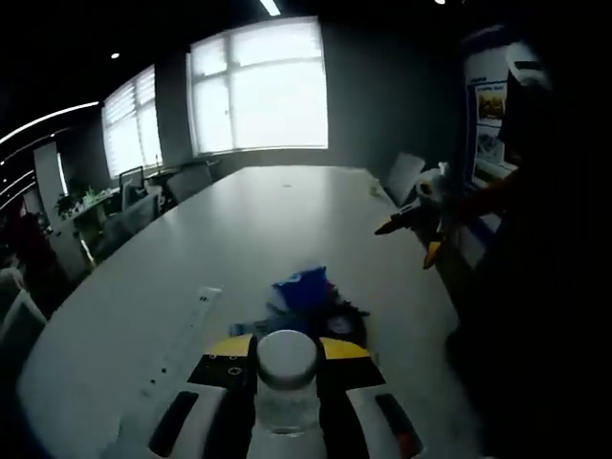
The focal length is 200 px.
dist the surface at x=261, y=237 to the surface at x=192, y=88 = 2.651 metres
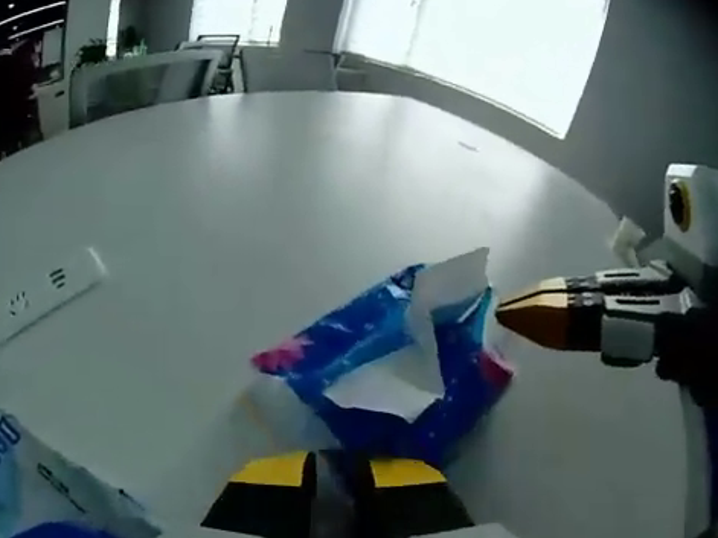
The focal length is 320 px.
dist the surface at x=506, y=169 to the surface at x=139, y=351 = 0.731 metres
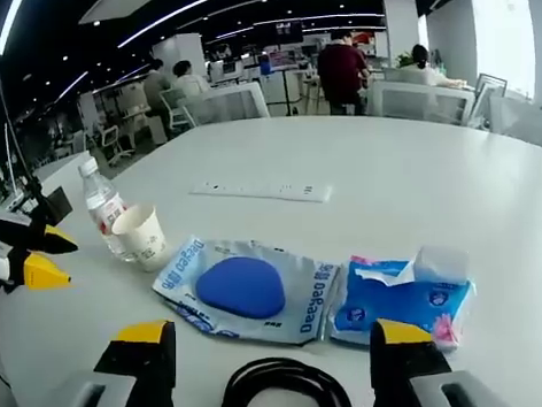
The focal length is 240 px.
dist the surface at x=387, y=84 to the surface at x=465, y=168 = 0.533 metres
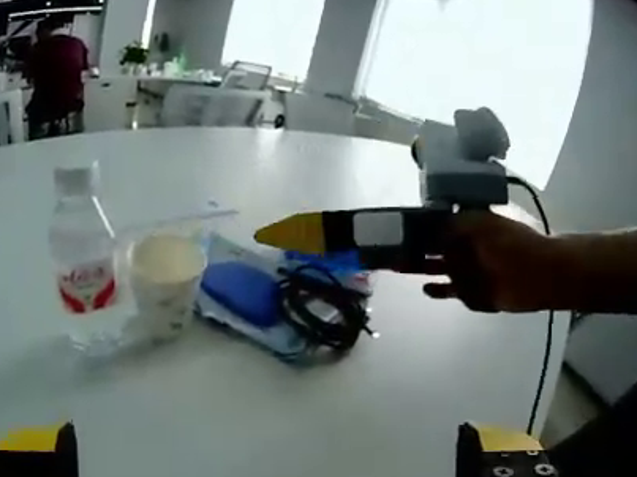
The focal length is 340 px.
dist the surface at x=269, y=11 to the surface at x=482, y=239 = 4.077 metres
